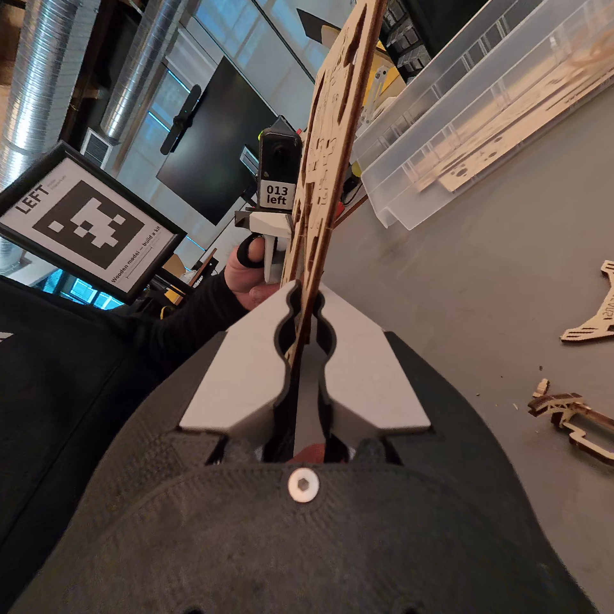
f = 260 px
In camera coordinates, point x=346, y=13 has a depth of 3.51 m.
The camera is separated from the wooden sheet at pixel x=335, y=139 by 0.11 m.
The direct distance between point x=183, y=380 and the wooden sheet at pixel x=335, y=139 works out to 0.11 m.
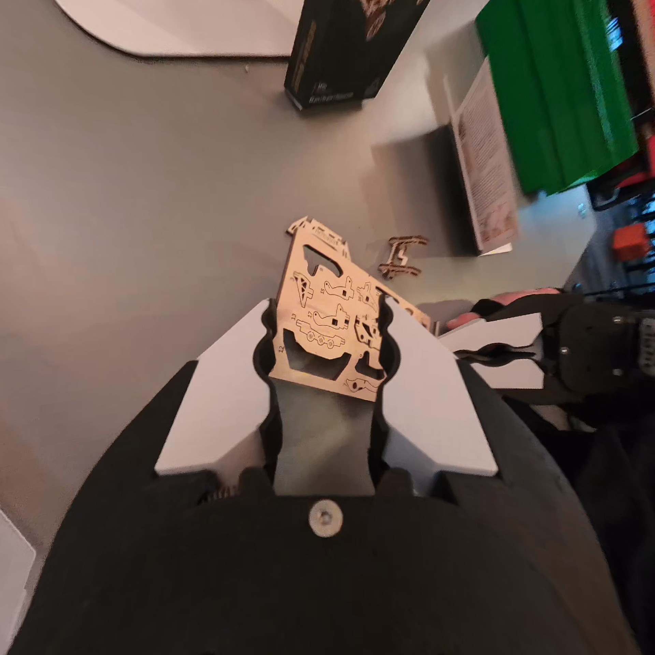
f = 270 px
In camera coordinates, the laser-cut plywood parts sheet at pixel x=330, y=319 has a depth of 0.18 m.
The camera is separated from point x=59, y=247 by 0.13 m.
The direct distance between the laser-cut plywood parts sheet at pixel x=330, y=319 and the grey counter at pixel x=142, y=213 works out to 0.12 m.
